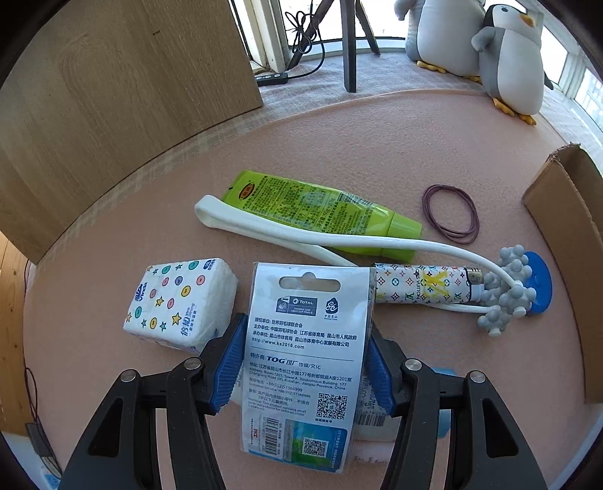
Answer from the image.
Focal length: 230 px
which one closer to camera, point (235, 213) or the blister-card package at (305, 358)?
The blister-card package at (305, 358) is nearer the lens.
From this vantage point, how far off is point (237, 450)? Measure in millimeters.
It's roughly 102 mm from the lens.
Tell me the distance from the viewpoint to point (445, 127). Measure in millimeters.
That's 180 mm.
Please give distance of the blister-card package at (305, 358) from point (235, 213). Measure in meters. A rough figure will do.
The distance is about 0.10 m.
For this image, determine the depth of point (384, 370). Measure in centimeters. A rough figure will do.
Estimated at 8 cm.
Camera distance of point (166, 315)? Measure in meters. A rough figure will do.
The depth is 0.11 m.
